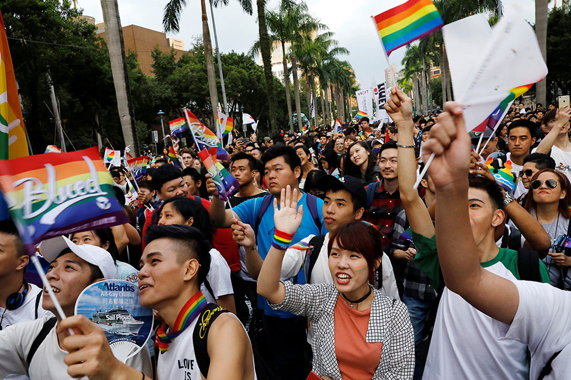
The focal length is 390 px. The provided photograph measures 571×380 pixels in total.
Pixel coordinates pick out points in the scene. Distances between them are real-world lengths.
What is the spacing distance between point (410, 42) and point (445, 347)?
1.65 meters

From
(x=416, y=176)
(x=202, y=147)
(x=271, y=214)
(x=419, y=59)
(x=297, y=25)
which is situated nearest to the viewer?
(x=416, y=176)

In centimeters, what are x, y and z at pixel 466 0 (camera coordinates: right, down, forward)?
(1129, -1187, 2453)

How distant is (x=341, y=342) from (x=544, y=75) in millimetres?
1613

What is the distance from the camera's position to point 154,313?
6.97ft

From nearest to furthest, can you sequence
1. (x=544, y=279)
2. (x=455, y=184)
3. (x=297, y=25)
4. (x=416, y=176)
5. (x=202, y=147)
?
(x=455, y=184) < (x=544, y=279) < (x=416, y=176) < (x=202, y=147) < (x=297, y=25)

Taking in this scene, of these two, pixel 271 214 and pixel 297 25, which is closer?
pixel 271 214

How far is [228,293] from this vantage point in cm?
275

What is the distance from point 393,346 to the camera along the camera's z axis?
214 centimetres

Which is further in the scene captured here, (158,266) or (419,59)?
(419,59)

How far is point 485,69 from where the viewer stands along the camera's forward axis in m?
1.29

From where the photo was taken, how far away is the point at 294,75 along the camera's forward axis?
3247 cm

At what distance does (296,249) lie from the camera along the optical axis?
269 cm

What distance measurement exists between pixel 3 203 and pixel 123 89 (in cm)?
871

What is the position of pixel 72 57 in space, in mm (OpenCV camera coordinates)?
(-11620, -7211, 21406)

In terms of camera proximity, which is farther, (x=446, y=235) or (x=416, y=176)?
(x=416, y=176)

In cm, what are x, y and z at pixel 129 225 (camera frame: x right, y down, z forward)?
(-161, 37, 404)

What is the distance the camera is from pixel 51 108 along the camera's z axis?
2534cm

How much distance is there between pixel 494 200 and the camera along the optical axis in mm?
2178

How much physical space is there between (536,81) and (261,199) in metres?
2.45

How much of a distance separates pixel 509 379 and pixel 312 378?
0.96m

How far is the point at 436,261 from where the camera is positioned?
2.19 m

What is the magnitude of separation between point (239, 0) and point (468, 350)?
2240 cm
